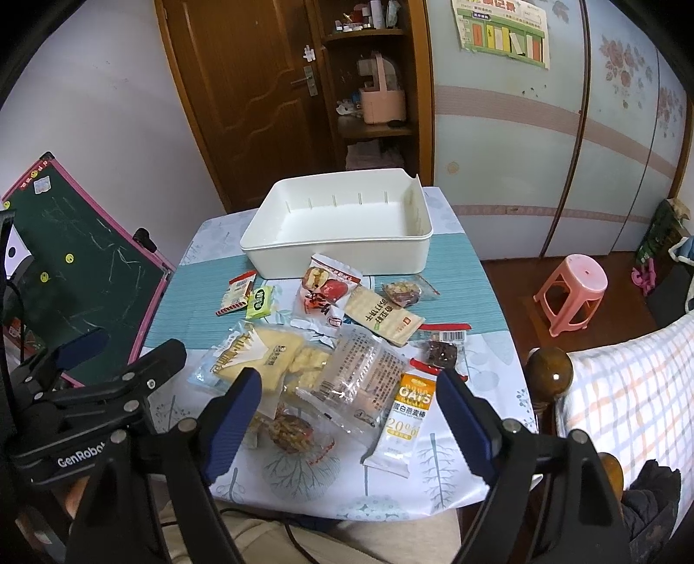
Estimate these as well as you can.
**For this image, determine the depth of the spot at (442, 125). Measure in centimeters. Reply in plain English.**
Around 77.7 cm.

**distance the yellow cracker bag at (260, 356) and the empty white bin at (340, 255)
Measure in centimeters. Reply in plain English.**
Best guess: 19.4 cm.

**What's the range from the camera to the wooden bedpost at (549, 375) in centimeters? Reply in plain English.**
Roughly 37.5 cm.

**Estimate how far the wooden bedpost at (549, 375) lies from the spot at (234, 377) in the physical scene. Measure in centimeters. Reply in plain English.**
Approximately 52.5 cm.

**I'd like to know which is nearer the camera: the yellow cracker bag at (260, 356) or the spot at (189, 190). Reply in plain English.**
It's the yellow cracker bag at (260, 356).

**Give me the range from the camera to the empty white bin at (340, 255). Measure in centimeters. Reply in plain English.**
It's about 41.0 cm away.

